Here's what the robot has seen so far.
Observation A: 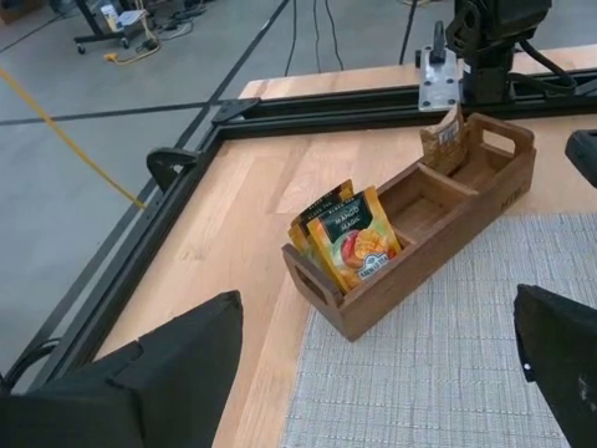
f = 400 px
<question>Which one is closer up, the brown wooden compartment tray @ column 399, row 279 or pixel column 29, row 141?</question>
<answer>the brown wooden compartment tray @ column 399, row 279</answer>
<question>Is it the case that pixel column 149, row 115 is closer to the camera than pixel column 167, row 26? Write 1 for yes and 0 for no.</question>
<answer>1</answer>
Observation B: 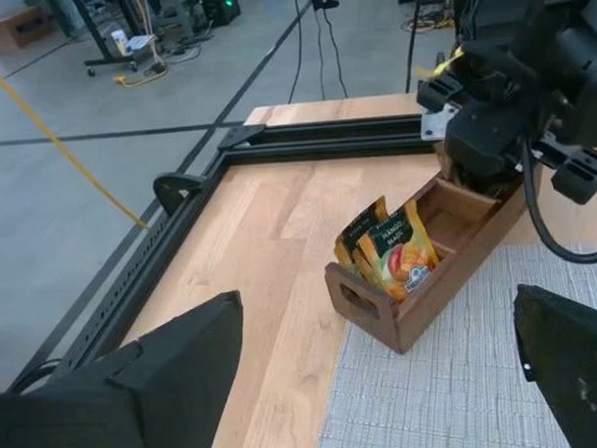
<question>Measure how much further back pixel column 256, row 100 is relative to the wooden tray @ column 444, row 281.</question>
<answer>2.59 m</answer>
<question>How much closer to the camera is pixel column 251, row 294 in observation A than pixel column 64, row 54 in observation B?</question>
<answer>4.84 m</answer>
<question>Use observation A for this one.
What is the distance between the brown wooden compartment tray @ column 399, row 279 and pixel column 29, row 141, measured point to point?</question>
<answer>3.38 m</answer>
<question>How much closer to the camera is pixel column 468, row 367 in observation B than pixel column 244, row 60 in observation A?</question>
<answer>2.82 m</answer>
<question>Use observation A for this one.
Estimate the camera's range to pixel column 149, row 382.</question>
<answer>0.06 m</answer>
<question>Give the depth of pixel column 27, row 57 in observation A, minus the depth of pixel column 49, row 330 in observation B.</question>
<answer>2.88 m</answer>
